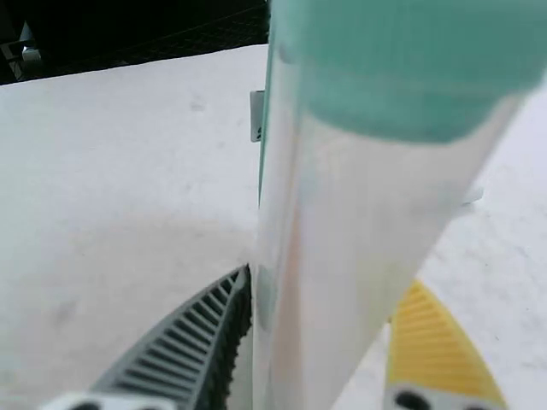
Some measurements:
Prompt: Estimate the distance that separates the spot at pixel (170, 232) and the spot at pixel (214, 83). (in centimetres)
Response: Somewhere around 20.8cm.

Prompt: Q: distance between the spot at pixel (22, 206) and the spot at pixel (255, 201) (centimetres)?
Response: The distance is about 18.1cm.

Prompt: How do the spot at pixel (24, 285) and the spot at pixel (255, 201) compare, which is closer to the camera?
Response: The spot at pixel (24, 285) is closer.

